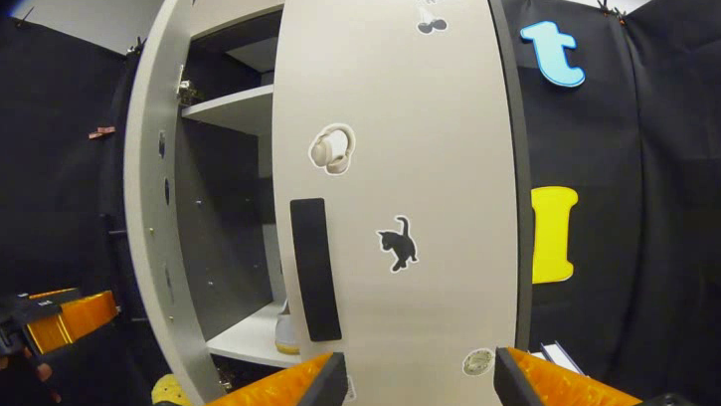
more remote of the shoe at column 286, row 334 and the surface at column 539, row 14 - the surface at column 539, row 14
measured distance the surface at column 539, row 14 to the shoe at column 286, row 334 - 1303mm
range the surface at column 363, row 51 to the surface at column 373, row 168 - 154mm
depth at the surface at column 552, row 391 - 79mm
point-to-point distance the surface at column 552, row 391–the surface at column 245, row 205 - 668mm
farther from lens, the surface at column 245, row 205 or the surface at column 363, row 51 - the surface at column 245, row 205
